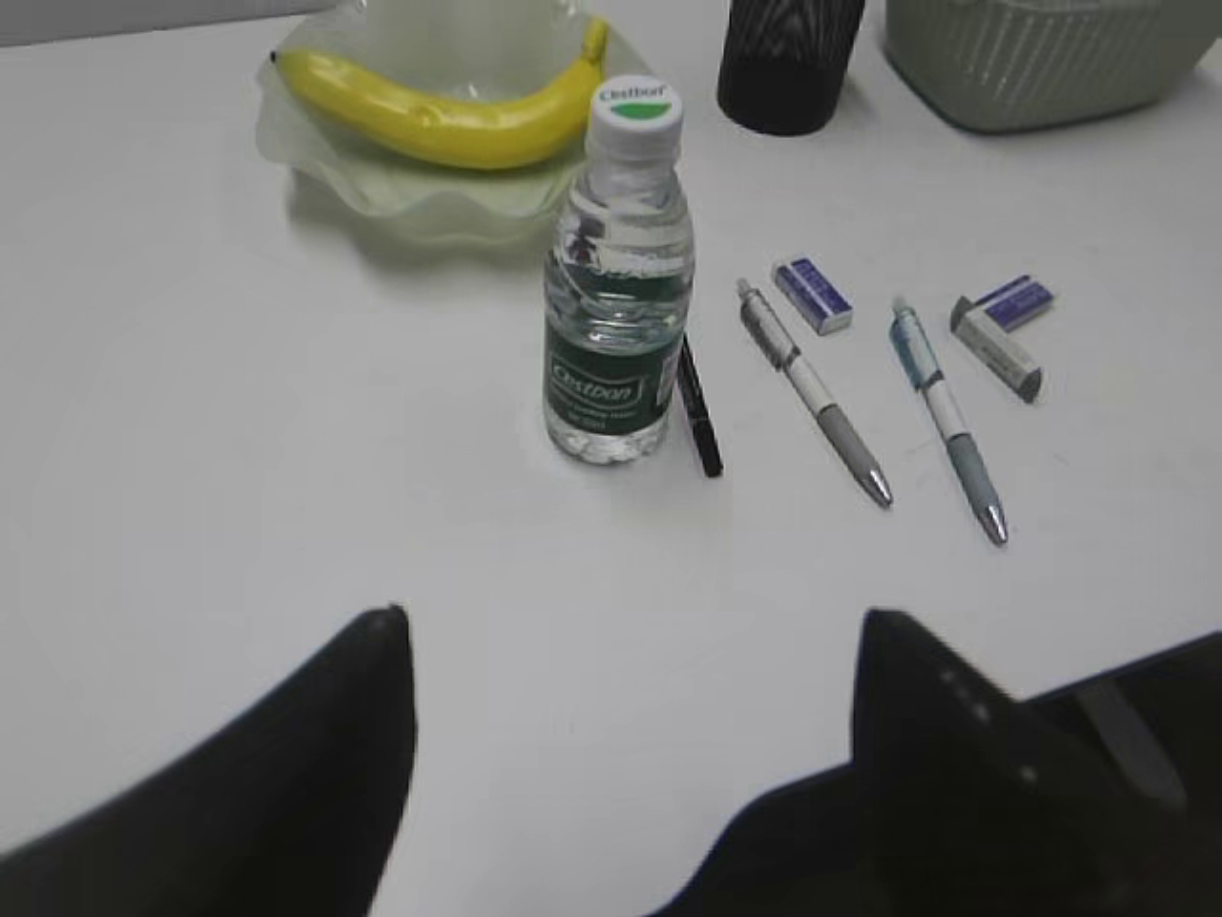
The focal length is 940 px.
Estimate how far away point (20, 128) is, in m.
0.54
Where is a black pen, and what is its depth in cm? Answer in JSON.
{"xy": [690, 383], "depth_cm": 44.6}
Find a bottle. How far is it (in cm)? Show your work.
Position in the image: (621, 258)
Edge pixels: (545, 270), (694, 270)
Apparent size = 694 − 545 = 149 px
Physical size ≈ 5.6 cm
Distance from the camera = focal length × physical size / apparent size = 940 × 5.6 / 149 = 35.3 cm
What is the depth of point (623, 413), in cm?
39.3
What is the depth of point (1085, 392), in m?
0.47
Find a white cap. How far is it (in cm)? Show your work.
Position in the image: (634, 109)
Edge pixels: (592, 113), (681, 124)
Apparent size = √((681 − 592)² + (124 − 113)²) = 90 px
Physical size ≈ 2.9 cm
Distance from the camera = focal length × physical size / apparent size = 940 × 2.9 / 90 = 30.3 cm
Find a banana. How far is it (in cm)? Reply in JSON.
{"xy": [434, 128], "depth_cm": 51.4}
